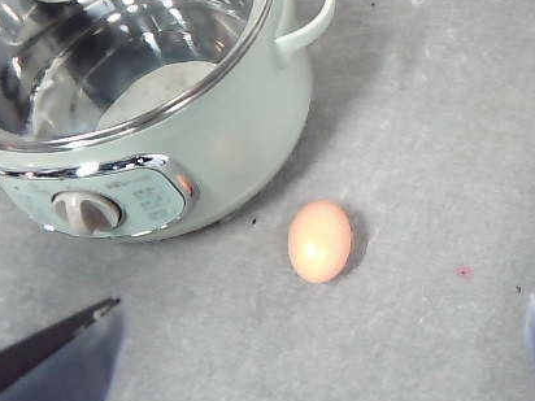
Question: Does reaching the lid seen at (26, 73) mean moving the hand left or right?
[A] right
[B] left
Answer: B

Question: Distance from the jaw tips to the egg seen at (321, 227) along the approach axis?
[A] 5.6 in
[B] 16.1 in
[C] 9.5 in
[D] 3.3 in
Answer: C

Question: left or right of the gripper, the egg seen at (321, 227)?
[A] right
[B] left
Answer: B

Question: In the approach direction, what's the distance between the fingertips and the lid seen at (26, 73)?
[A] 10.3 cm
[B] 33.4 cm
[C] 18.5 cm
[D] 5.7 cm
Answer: B

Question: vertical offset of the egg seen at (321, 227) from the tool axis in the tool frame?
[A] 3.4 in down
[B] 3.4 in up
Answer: A

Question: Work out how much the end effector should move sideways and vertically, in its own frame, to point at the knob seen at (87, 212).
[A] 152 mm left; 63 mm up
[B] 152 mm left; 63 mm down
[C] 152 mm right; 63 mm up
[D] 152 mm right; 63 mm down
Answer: B

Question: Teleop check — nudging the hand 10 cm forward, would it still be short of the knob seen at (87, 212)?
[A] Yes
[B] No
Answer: A

